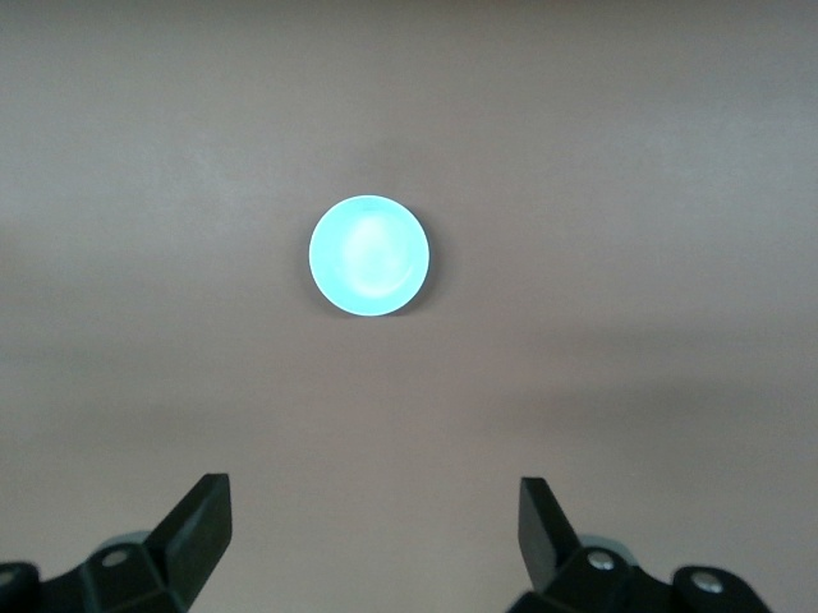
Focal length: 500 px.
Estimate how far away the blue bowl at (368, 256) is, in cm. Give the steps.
Physical size ≈ 12.3 cm
Edge pixels: (308, 256), (430, 256)
Apparent size = 430 - 308 = 122 px
Depth = focal length * physical size / apparent size = 500 * 12.3 / 122 = 50.4 cm
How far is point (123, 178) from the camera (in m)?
0.537
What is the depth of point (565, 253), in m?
0.528
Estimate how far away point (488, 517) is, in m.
0.572
